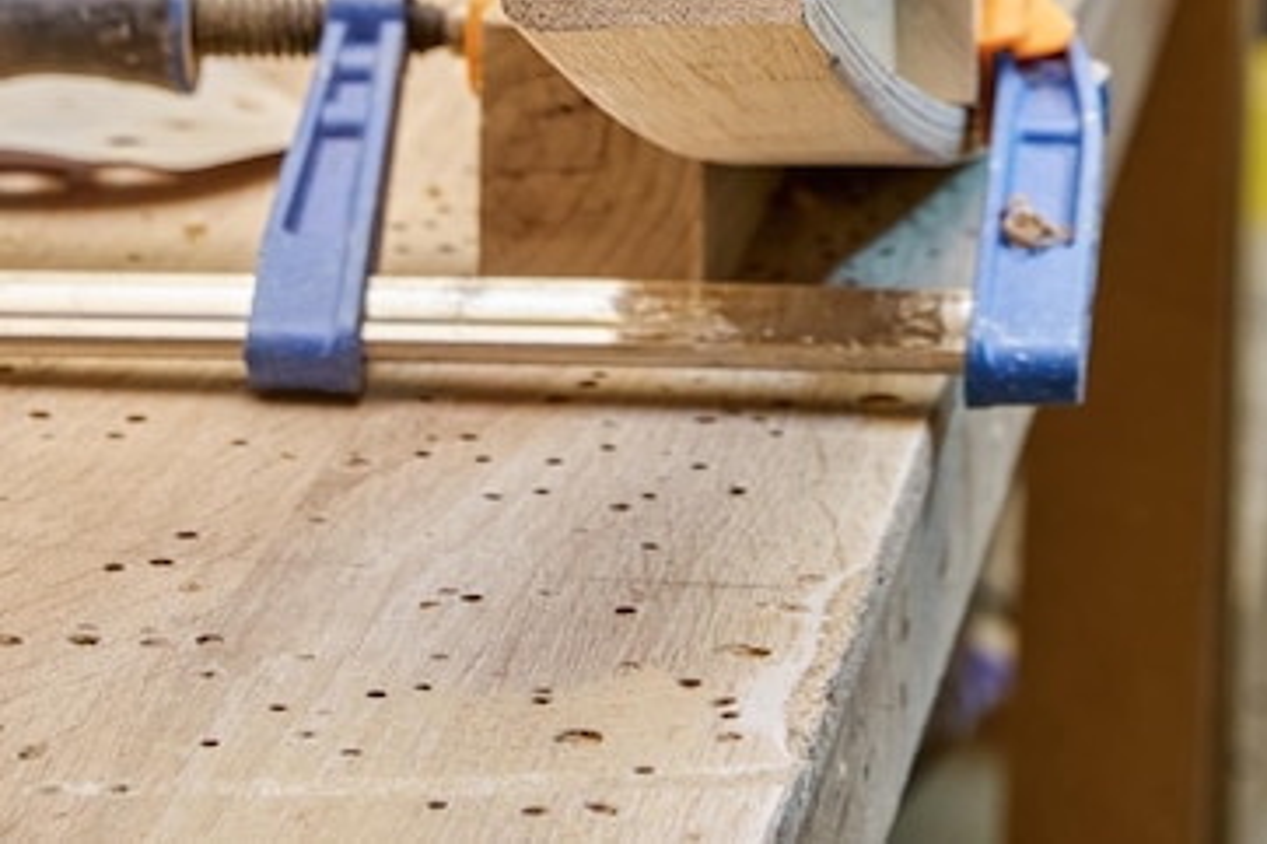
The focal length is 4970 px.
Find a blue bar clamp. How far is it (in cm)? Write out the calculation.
Pixel: (358, 173)
Edge pixels: (274, 201), (1093, 229)
Apparent span = √((1093 − 274)² + (229 − 201)²) = 819 px
True span ≈ 18.6 cm
Distance = focal length × true span ÷ apparent span = 4970 × 18.6 ÷ 819 = 112.9 cm
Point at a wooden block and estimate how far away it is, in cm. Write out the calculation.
Pixel: (596, 183)
Edge pixels: (484, 124), (736, 260)
Apparent span = √((736 − 484)² + (260 − 124)²) = 286 px
True span ≈ 6.6 cm
Distance = focal length × true span ÷ apparent span = 4970 × 6.6 ÷ 286 = 114.7 cm
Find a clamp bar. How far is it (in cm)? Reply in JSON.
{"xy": [330, 197], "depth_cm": 114.0}
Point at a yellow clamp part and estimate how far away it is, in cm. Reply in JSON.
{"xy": [477, 19], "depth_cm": 115.2}
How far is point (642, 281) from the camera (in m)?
1.129
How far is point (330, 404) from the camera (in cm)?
110.8
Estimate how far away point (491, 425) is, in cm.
109.7
